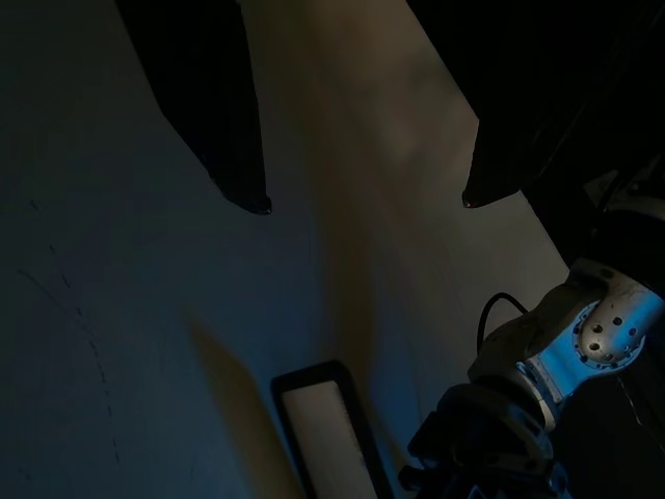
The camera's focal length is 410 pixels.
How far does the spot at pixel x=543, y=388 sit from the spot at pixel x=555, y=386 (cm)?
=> roughly 0.7 cm
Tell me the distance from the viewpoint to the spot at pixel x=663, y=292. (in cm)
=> Looks like 22.8 cm.
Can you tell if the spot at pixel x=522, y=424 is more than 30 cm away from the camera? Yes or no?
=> No
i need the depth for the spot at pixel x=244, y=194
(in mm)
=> Close to 96 mm.
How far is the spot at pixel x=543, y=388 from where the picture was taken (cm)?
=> Depth: 23.3 cm.
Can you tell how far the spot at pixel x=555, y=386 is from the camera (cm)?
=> Looks like 23.4 cm.
